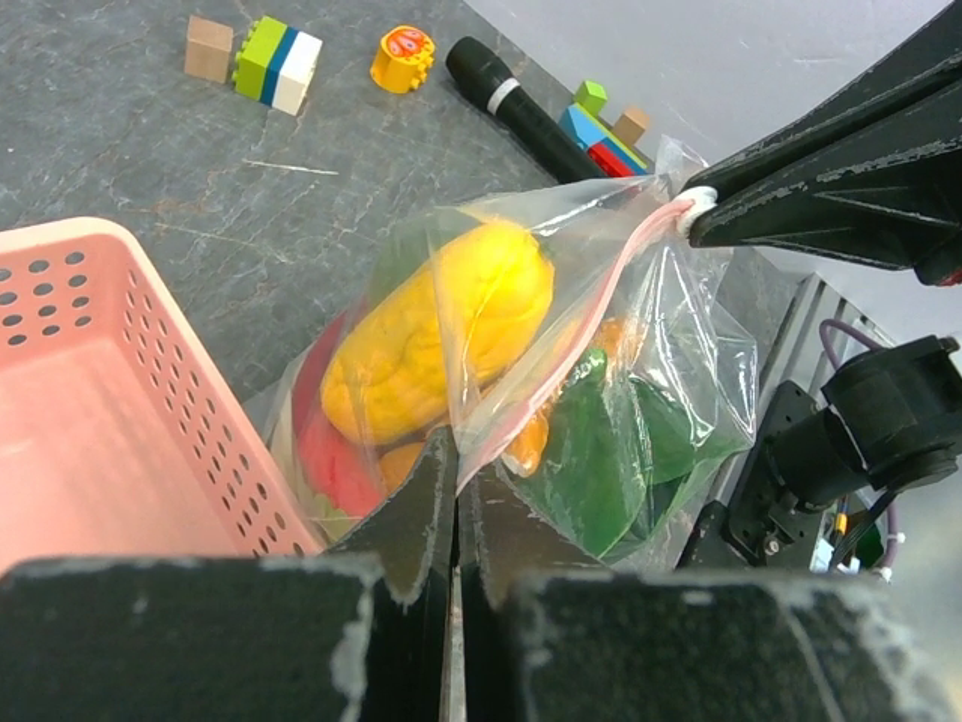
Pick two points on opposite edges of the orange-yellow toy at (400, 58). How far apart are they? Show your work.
Actual size ~ 4.6 cm
Edges: (379, 48), (427, 72)
Size in the image = sqrt((427 - 379)**2 + (72 - 48)**2) = 54 px
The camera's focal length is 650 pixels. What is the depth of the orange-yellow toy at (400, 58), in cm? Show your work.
Depth = focal length * actual size / size in the image = 650 * 4.6 / 54 = 55.4 cm
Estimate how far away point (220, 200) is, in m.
0.43
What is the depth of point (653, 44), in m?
0.68
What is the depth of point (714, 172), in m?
0.21
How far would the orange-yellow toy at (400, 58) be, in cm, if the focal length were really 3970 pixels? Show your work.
Depth = focal length * actual size / size in the image = 3970 * 4.6 / 54 = 338.2 cm
